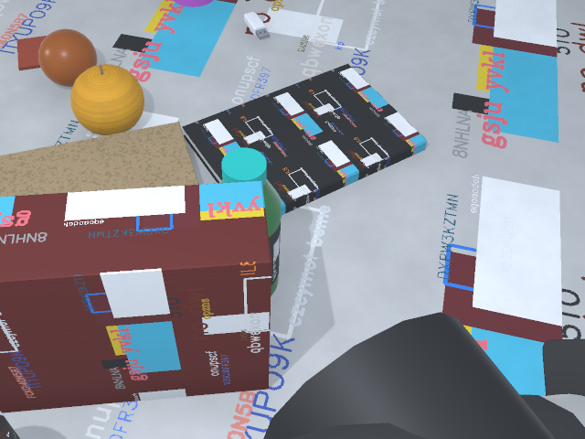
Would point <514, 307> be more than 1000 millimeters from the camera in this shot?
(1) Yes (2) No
(2)
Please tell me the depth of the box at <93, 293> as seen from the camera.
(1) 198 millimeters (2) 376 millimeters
(2)
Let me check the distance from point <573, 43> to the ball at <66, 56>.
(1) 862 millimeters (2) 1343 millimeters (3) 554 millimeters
(3)
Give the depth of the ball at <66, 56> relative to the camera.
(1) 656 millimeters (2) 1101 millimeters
(1)
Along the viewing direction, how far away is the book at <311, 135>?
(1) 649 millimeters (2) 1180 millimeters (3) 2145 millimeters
(1)
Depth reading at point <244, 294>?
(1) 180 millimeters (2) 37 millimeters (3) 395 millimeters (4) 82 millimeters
(3)
